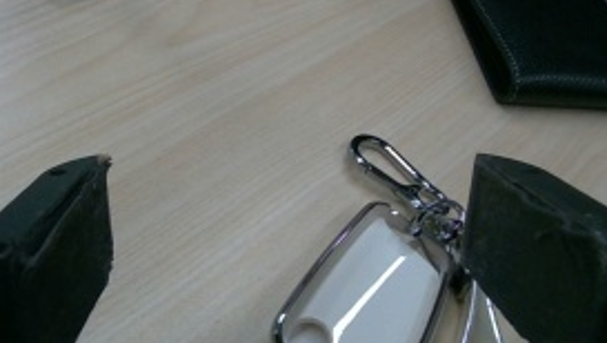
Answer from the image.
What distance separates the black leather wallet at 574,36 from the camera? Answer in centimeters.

25.3

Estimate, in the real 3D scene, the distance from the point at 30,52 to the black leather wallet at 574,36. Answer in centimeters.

26.6

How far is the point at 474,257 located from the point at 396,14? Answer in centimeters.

20.0

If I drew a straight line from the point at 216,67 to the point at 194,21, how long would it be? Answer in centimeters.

3.8

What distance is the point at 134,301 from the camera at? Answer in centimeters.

15.2

